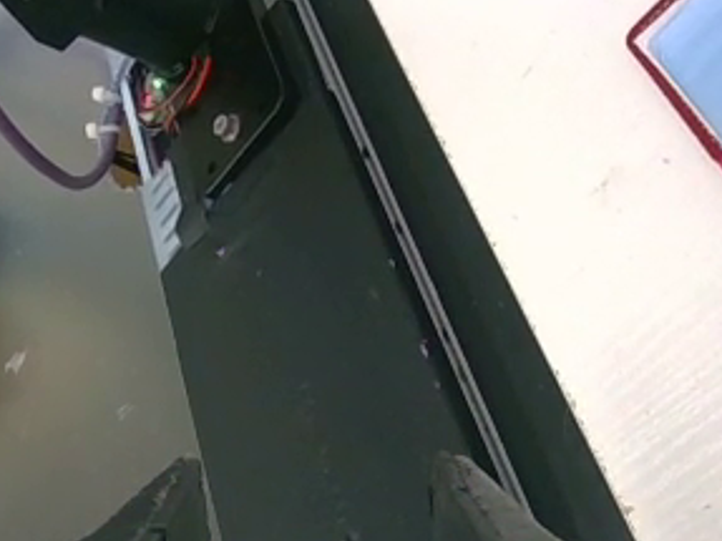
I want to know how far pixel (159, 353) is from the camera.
18.5 inches.
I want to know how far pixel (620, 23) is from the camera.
12.5 inches.
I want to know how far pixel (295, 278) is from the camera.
15.9 inches.
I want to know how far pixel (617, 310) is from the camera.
11.6 inches.
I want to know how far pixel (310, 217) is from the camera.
16.1 inches.
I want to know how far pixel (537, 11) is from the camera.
13.7 inches.
